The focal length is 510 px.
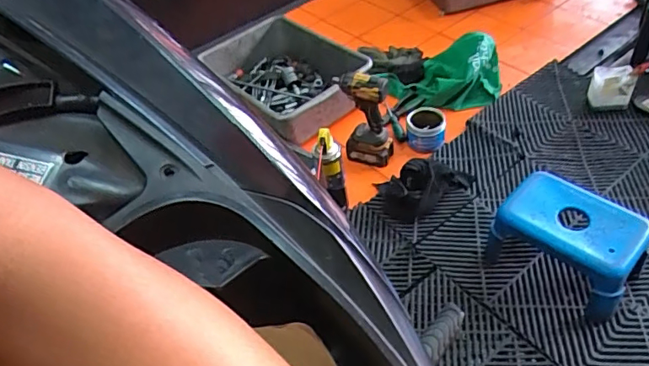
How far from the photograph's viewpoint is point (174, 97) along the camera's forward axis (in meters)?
0.342

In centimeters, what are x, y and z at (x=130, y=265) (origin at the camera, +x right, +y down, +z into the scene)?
(-8.0, 3.4, 21.5)

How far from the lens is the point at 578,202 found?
3.250 feet

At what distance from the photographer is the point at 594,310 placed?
0.968 metres

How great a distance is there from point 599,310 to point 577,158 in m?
0.465

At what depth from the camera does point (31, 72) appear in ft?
1.206

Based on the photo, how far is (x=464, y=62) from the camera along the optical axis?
57.90 inches

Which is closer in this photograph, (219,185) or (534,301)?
(219,185)

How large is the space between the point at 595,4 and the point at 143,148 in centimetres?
207.7

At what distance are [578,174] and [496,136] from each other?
9.41 inches

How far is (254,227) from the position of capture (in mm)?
291

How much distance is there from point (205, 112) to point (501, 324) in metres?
0.852

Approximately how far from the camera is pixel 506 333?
3.218ft

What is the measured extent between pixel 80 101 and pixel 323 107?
3.486 ft

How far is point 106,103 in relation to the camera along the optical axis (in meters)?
0.332

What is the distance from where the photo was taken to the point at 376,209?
123.1 cm

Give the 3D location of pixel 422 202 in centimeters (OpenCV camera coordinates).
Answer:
(23.3, 4.7, 119.3)

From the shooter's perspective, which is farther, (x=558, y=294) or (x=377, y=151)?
(x=377, y=151)

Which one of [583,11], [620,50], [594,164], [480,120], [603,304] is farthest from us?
[583,11]

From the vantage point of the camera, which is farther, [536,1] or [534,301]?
[536,1]

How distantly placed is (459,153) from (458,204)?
0.661ft

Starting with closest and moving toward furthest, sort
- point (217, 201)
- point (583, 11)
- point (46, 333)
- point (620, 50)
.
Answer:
point (46, 333), point (217, 201), point (620, 50), point (583, 11)

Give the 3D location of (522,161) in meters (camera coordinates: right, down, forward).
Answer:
(0.517, -0.056, 1.296)
